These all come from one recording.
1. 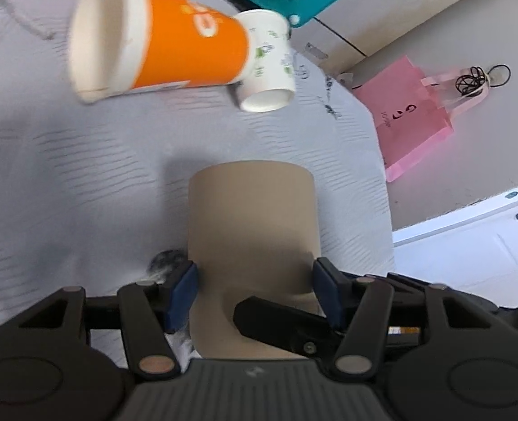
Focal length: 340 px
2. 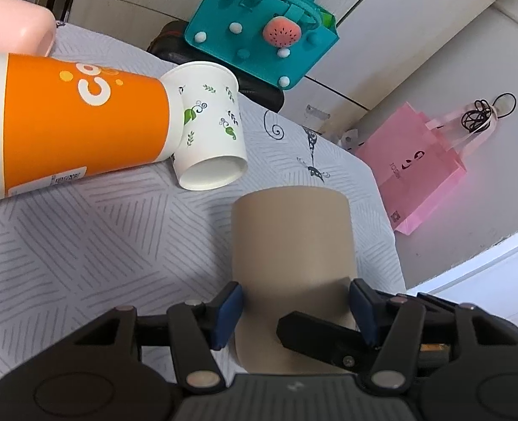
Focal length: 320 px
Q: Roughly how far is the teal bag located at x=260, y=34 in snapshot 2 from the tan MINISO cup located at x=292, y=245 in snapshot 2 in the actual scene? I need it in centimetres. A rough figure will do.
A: approximately 60 cm
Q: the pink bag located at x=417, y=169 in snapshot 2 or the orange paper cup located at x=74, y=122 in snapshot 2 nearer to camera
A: the orange paper cup
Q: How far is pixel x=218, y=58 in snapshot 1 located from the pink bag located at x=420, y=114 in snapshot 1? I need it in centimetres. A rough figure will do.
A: approximately 81 cm
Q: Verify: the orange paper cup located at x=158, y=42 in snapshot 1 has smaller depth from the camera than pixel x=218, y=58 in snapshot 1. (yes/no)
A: yes
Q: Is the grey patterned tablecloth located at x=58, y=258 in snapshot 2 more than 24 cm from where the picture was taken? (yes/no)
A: no
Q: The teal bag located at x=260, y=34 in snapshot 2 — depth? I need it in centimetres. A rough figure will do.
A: approximately 61 cm
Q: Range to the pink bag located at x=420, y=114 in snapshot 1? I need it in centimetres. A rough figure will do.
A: approximately 85 cm
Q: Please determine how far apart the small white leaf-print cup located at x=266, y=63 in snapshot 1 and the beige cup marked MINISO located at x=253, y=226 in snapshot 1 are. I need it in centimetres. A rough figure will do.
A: approximately 18 cm
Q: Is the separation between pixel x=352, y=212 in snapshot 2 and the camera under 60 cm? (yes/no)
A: yes
